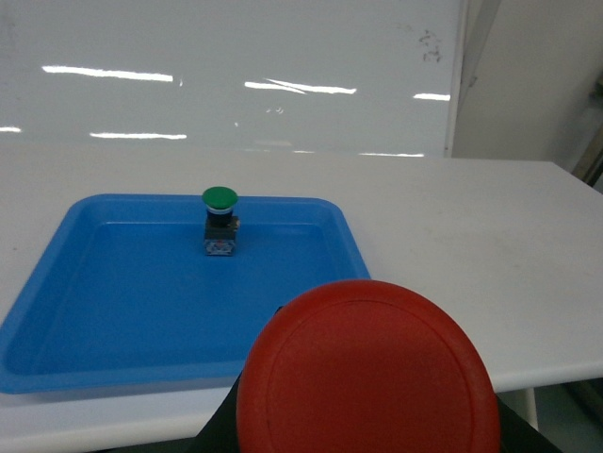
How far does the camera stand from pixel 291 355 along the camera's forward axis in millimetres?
64

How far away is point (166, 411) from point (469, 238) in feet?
1.495

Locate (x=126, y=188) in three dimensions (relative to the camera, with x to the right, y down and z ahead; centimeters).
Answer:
(-26.2, -7.0, 54.2)

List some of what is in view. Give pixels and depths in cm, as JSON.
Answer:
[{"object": "red button", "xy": [368, 377], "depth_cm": 6.9}]

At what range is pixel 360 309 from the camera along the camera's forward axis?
0.072 metres

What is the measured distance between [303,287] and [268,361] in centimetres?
36.4

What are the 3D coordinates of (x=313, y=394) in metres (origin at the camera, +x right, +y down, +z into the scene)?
(0.000, 0.027, 0.065)

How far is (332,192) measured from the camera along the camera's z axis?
61.3 centimetres

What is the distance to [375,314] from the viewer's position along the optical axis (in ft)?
0.235

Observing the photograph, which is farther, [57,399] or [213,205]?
[213,205]

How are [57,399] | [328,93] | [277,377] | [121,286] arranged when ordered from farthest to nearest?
1. [328,93]
2. [121,286]
3. [57,399]
4. [277,377]

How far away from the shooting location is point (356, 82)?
0.721 m

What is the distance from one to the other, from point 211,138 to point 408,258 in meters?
0.409

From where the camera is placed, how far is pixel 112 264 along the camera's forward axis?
16.30 inches

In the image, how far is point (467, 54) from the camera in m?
0.759

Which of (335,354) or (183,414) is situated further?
(183,414)

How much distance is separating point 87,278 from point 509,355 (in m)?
0.445

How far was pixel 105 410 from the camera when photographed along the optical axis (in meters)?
0.295
